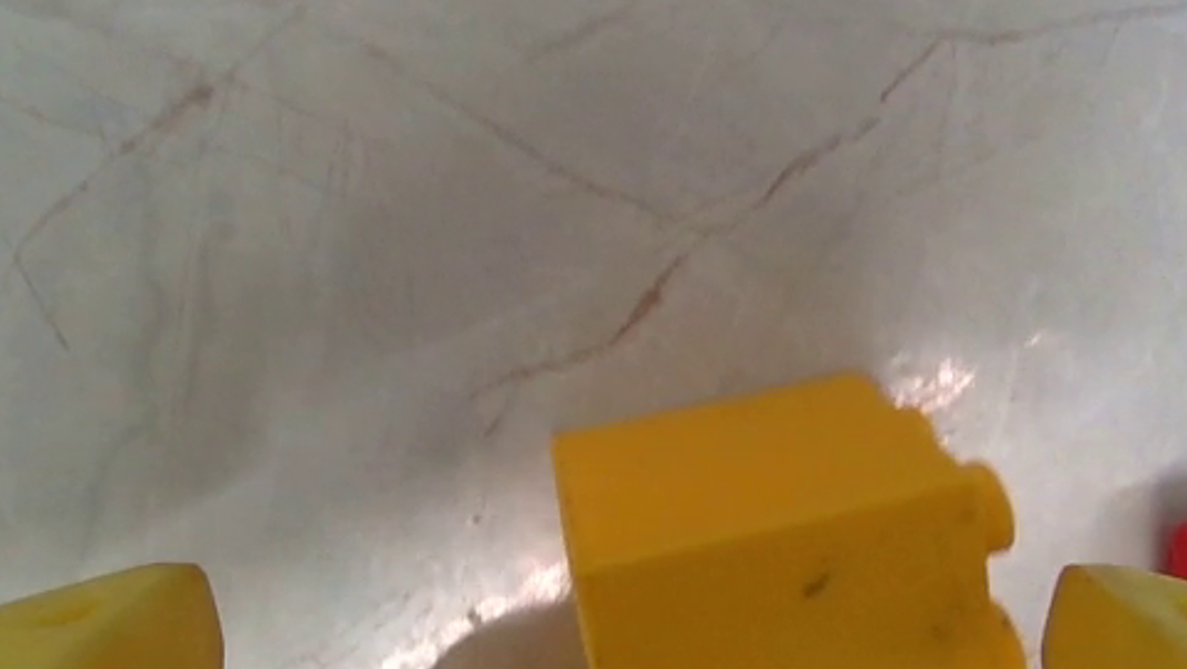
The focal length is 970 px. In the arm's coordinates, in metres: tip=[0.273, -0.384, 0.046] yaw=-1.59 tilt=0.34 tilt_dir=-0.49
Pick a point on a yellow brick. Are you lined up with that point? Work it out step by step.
Yellow brick: pixel (788, 620)
Where the gripper would land: (633, 619)
Error right in the picture ≈ 0.013 m
Error up in the picture ≈ 0.003 m
Picture right, in the arm's axes = (cos(yaw), sin(yaw)) = (cos(-1.59), sin(-1.59)) = (-0.019, -1.000)
Picture up, in the arm's axes = (-sin(yaw), cos(yaw)) = (1.000, -0.019)
Move = error right × picture right + error up × picture up = 0.013 × (-0.019, -1.000) + 0.003 × (1.000, -0.019) = (0.003, -0.013) m
New position = tip + move = (0.273, -0.384) + (0.003, -0.013) = (0.276, -0.397) m
Length of the move = √(0.003² + (-0.013)²) = 0.013 m
Lined up (within 0.02 m)? 0.013 < 0.02, so yes
